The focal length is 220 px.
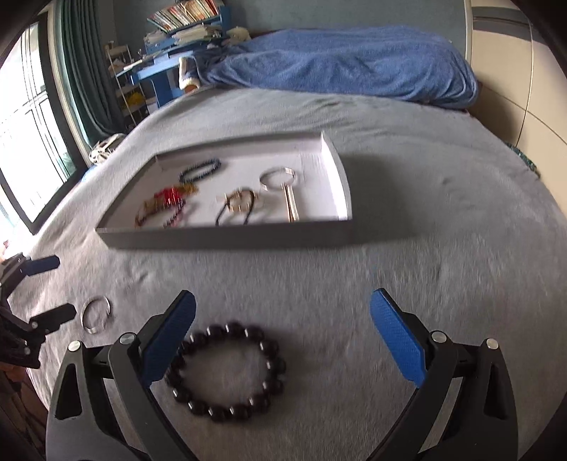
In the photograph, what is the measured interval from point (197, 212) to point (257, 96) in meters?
0.625

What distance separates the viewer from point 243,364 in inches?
5.26

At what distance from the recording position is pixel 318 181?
0.266 m

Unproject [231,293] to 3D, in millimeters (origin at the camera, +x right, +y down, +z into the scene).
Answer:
(-41, 51, 174)

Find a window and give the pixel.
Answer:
[21,148]

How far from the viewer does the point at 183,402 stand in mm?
107

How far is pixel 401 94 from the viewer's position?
2.057 ft

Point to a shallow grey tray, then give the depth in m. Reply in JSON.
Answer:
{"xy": [226, 237], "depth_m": 0.191}

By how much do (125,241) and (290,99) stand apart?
25.06 inches

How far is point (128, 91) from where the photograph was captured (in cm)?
138.0

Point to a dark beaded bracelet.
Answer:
[226,372]

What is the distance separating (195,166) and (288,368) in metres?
0.314

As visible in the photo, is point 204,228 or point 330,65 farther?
point 330,65

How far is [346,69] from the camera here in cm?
67.2

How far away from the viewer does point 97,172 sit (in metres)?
0.393

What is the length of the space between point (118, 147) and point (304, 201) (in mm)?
629

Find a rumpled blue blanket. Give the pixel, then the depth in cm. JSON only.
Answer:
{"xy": [336, 64], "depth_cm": 67.4}

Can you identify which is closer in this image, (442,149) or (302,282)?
(302,282)

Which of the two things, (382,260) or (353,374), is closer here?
(353,374)

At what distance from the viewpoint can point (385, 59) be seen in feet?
2.039

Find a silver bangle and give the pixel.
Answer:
(94, 315)

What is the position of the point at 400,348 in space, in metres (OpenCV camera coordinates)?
(0.050, 0.049, 0.073)
